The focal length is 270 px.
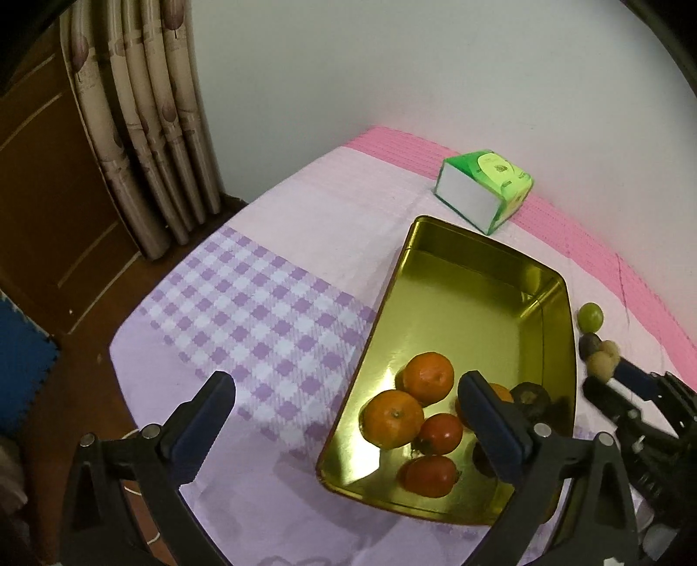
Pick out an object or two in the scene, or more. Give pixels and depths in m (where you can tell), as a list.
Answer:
- green grape (590, 316)
- gold tin tray (474, 244): 0.237 m
- green tissue pack (485, 189): 0.271 m
- dark round fruit (588, 343)

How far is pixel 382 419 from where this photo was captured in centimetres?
15.5

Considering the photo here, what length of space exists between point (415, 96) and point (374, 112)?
0.337 ft

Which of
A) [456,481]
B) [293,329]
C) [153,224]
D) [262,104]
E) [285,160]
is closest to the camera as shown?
[456,481]

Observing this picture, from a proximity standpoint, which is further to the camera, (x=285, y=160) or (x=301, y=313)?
(x=285, y=160)

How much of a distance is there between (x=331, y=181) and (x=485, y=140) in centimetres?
30.8

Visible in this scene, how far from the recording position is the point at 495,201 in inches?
10.60

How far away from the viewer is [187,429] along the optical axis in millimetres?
65

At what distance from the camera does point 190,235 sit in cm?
97.3

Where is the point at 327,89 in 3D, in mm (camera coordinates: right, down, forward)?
(-43, -459, 466)

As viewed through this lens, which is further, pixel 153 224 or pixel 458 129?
pixel 153 224

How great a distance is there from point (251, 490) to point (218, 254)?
226 millimetres

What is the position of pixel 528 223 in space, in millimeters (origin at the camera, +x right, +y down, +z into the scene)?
(283, -113, 337)

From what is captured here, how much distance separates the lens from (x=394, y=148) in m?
0.42

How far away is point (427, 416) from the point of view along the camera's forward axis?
0.602ft

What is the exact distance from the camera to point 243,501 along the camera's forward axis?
140mm

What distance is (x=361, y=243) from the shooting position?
278 millimetres

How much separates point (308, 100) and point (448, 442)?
2.252ft
